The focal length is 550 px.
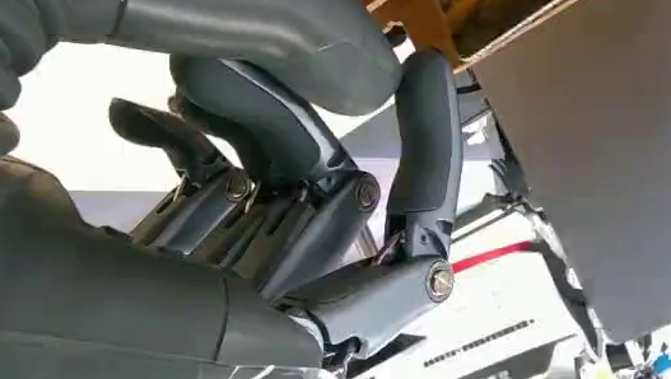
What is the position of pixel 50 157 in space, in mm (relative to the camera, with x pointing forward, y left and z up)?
(409, 197, 23)

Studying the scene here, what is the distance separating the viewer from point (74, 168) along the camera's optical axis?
17.22 inches

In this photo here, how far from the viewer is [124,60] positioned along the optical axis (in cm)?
34.1

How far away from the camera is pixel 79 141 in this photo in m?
0.405

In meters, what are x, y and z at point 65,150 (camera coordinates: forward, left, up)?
(0.410, 0.187, 0.028)

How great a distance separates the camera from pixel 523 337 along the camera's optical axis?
5.382m

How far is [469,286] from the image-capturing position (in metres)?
5.557

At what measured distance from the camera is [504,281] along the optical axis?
5.456 meters

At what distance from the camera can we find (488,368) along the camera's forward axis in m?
5.485

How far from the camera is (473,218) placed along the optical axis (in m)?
5.485

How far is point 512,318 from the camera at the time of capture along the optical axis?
541.9 cm

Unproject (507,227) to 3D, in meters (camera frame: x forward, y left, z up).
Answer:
(5.428, -1.742, -0.381)
